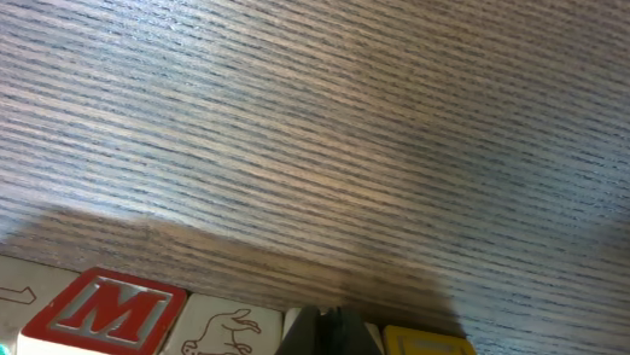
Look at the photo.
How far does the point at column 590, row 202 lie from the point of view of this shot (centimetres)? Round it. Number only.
11
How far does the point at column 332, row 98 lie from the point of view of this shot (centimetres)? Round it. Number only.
10
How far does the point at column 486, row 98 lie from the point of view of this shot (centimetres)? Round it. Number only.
10
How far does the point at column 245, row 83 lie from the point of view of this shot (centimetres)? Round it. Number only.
10
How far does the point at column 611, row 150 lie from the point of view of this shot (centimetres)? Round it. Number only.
10
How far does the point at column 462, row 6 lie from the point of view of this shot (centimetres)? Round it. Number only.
9
